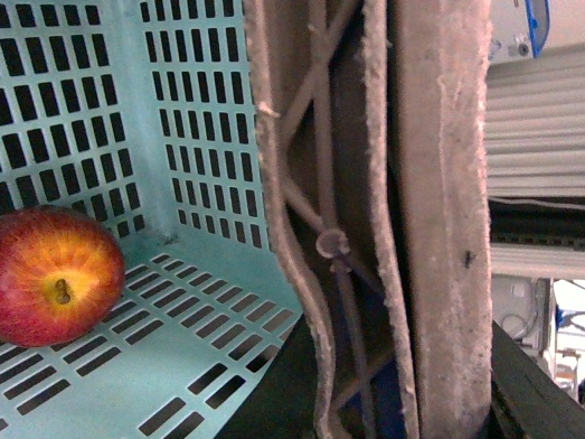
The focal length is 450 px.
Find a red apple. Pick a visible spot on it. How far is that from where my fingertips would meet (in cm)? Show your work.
Where the fingertips would meet: pixel (383, 285), depth ~ 10.2 cm
Red apple: pixel (48, 277), depth ~ 23.5 cm
Forward = object depth - fingertip depth = 23.5 - 10.2 = 13.3 cm
Right of the fingertips ~ -16.6 cm
Down from the fingertips ~ 2.4 cm
Total distance = sqrt(forward**2 + right**2 + down**2) = sqrt(13.3**2 + (-16.6)**2 + 2.4**2) = 21.4 cm
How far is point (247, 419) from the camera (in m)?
0.066
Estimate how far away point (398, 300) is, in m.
0.069
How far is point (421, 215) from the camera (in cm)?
7.1
